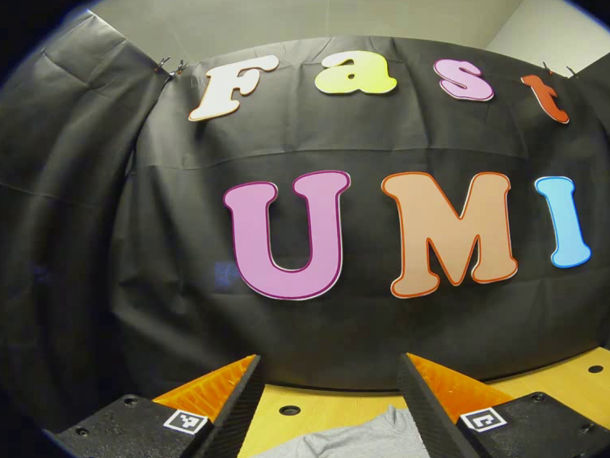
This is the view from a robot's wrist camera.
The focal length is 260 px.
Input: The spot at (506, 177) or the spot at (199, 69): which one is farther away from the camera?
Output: spot at (199, 69)
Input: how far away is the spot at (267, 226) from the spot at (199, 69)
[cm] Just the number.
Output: 84.1
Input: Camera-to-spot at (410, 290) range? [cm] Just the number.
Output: 51.0
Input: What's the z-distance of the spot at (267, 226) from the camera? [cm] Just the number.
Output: 61.9
